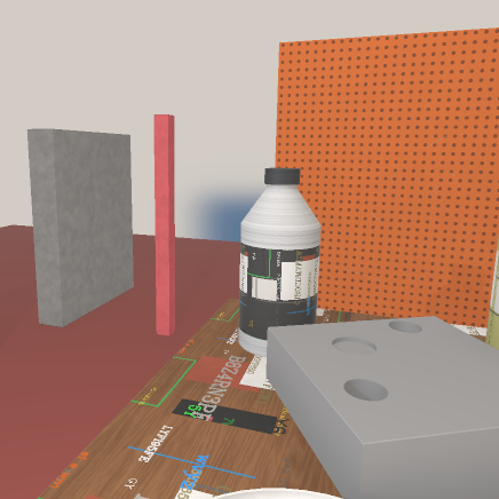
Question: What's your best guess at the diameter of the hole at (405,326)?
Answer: 2.4 cm

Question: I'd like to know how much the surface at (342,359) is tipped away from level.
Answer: 2°

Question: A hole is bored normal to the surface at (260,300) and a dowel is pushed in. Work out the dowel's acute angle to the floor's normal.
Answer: 90°

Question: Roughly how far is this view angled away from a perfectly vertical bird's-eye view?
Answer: 78°

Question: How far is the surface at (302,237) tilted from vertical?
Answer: 0°

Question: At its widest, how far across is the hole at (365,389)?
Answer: 2.4 cm

